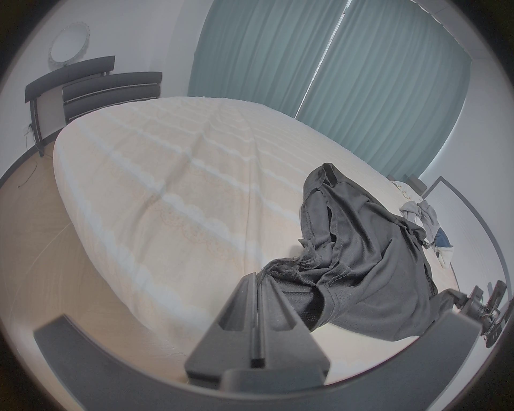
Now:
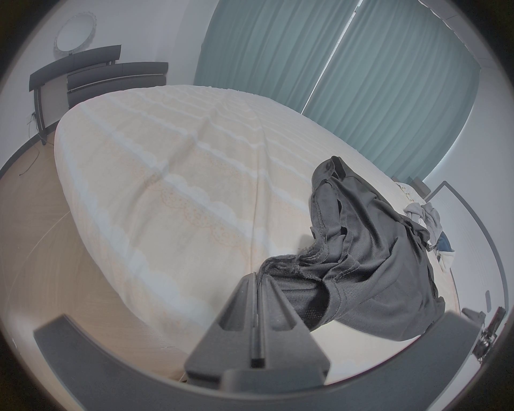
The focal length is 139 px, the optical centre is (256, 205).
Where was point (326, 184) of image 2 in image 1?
[317, 192]
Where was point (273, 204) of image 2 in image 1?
[264, 217]
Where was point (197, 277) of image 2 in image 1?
[196, 288]
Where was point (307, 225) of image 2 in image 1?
[297, 236]
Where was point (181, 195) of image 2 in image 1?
[178, 213]
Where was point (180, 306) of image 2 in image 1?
[183, 314]
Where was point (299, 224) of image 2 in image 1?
[290, 235]
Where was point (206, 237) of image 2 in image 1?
[203, 252]
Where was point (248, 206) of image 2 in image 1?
[241, 220]
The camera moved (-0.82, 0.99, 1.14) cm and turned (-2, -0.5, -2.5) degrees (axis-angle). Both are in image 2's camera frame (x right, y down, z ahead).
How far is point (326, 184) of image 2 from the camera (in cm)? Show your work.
In image 1: (317, 192)
Lens distortion: too large to triangulate
Estimated depth ≈ 21.0 cm
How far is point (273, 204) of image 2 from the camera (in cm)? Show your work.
In image 1: (264, 217)
Lens distortion: small
Corrected for the turn = (264, 217) rotated by (2, 0.5, 2.5) degrees = (265, 212)
Parallax in x = 265 − 273 = -8 px, too small to triangulate
Estimated depth ≈ 15.0 cm
